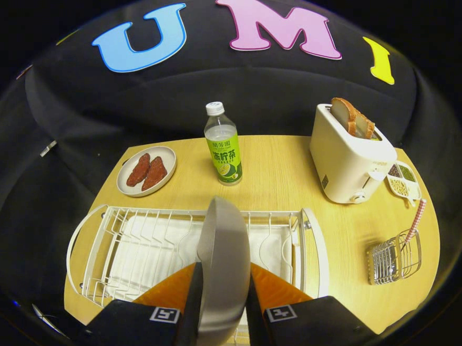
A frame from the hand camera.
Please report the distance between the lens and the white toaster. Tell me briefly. Somewhere near 22.2 centimeters.
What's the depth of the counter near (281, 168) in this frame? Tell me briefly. Roughly 40.5 centimeters from the viewpoint.
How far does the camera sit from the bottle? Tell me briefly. 29.8 centimeters, roughly.
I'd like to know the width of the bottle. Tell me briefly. 5.6 centimeters
